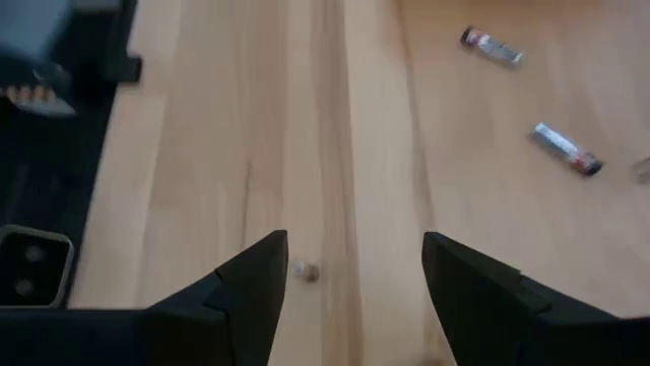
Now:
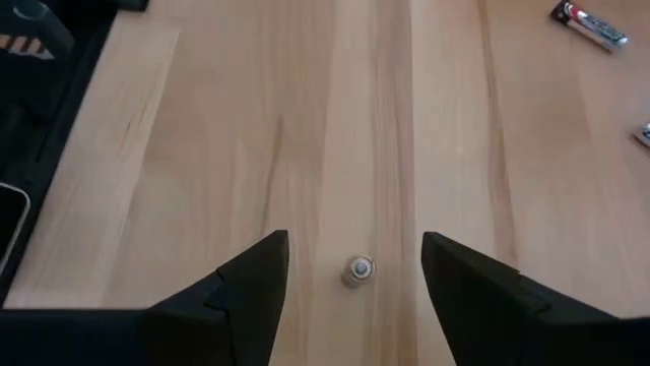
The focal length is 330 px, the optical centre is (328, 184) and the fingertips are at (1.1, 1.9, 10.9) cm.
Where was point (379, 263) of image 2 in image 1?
[329, 266]
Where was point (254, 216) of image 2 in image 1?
[234, 239]
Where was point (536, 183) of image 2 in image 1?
[452, 185]
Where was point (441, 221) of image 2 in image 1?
[377, 225]
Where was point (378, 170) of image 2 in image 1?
[326, 191]
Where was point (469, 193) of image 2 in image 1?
[399, 200]
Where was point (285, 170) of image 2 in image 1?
[256, 201]
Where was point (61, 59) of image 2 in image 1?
[79, 116]
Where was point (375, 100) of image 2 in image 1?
[321, 135]
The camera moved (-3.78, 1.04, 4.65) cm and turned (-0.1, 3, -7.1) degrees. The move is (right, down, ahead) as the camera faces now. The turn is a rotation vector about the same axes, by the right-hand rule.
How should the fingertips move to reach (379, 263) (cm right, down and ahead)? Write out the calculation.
In image 1: (329, 266)
Lens distortion: small
With the camera's turn undone = (329, 266) rotated by (0.1, -3, 7.1) degrees = (302, 264)
Parallax in x = 302 - 379 = -77 px
Pixels from centre = 302 - 328 = -26 px
Depth = (focal length * move right - pixels from centre * move ahead) / parallax = (330 * (-3.78) - (-26) * 4.65) / (-77) = (-1247.4 - (-120.9)) / (-77) = -1126.5 / (-77) = 14.6 cm
Right of the camera = (x - centre x) * depth / focal length = (379 - 328) * 14.6 / 330 = 2.3 cm
Down from the camera = (y - centre y) * depth / focal length = (263 - 184) * 14.6 / 330 = 3.5 cm
From the fingertips = (right, down, depth) - fingertips = (2.3, 3.5, 14.6) - (1.1, 1.9, 10.9) = (1.2, 1.6, 3.7) cm
Between the fingers? no
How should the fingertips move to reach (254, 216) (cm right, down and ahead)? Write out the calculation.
In image 1: (234, 239)
Lens distortion: small
With the camera's turn undone = (234, 239) rotated by (0.1, -3, 7.1) degrees = (209, 226)
Parallax in x = 209 - 254 = -45 px
Pixels from centre = 209 - 328 = -119 px
Depth = (focal length * move right - pixels from centre * move ahead) / parallax = (330 * (-3.78) - (-119) * 4.65) / (-45) = (-1247.4 - (-553.35)) / (-45) = -694.05 / (-45) = 15.4 cm
Right of the camera = (x - centre x) * depth / focal length = (254 - 328) * 15.4 / 330 = -3.5 cm
Down from the camera = (y - centre y) * depth / focal length = (216 - 184) * 15.4 / 330 = 1.5 cm
From the fingertips = (right, down, depth) - fingertips = (-3.5, 1.5, 15.4) - (1.1, 1.9, 10.9) = (-4.6, -0.4, 4.5) cm
Between the fingers? no
